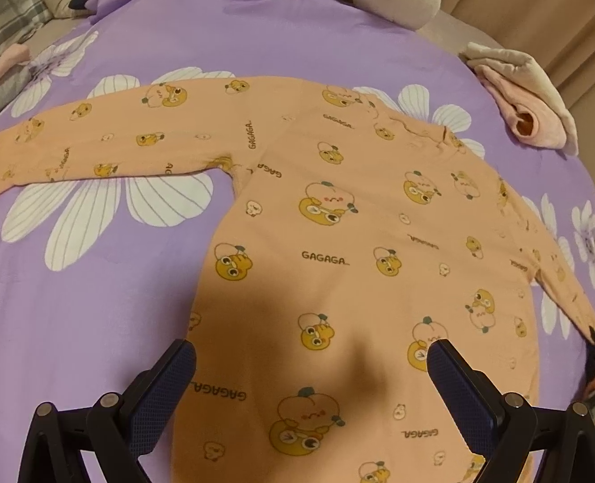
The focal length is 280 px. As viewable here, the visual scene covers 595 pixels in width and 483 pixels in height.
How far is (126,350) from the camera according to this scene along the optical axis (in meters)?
0.134

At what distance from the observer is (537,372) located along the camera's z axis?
19.6 cm

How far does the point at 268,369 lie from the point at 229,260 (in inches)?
2.82

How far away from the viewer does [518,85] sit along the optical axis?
0.328m

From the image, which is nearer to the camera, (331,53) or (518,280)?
(518,280)

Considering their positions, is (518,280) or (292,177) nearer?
(292,177)

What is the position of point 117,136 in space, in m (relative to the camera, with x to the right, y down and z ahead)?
(-0.160, -0.096, 0.192)

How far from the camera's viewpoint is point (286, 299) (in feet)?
0.560

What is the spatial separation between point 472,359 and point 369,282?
12.2 cm

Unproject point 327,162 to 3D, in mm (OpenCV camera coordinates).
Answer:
(26, -70, 235)

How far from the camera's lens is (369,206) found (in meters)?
0.225

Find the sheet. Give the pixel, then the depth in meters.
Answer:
(91, 313), 0.137 meters

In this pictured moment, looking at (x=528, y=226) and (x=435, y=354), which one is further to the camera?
(x=528, y=226)

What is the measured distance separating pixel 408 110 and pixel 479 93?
0.197 m

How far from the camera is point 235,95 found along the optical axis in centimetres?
24.4

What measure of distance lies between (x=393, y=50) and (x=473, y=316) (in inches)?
15.50

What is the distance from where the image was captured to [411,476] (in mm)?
132

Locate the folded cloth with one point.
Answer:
[525,94]

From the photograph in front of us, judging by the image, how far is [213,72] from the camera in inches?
10.39
